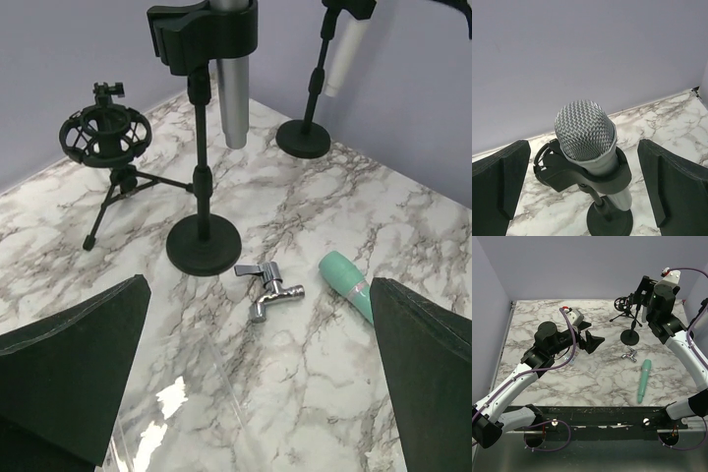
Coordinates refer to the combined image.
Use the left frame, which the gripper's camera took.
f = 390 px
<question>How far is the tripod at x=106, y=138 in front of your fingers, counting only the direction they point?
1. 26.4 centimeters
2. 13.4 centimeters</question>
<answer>1</answer>
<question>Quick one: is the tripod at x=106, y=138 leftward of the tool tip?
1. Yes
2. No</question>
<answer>1</answer>
